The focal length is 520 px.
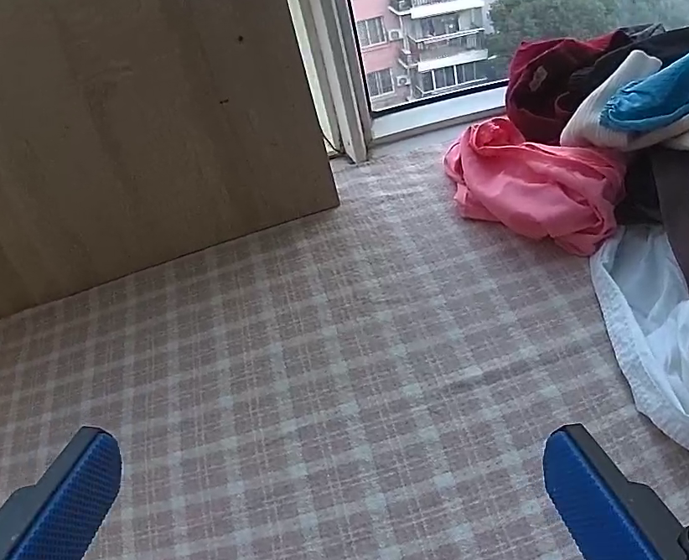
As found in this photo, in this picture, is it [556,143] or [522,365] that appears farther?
[556,143]

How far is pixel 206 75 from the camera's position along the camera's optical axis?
452mm

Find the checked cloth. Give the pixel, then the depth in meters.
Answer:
[341,339], 0.439 meters

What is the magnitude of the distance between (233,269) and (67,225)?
19.3cm

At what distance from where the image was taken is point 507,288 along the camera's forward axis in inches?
17.43

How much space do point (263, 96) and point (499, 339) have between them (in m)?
0.315

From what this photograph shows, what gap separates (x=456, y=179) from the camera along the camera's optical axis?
0.552m

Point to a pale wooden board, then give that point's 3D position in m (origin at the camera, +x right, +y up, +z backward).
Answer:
[73, 88], at (-0.260, 0.184, -0.421)

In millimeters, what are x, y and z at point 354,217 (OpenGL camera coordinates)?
(10, 67, -551)

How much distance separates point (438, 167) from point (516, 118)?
0.110 metres

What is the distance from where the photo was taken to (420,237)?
511 millimetres

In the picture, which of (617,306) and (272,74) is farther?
(272,74)

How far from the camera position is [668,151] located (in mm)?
391

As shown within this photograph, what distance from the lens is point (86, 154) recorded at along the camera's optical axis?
0.463 metres

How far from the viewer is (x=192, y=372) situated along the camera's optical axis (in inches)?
17.46

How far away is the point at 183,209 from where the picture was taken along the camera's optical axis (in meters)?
0.526

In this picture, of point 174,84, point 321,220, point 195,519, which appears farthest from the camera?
point 321,220

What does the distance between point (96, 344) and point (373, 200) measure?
33.7 centimetres

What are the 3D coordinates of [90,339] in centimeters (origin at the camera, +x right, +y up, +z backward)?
(-26.8, -6.4, -49.6)
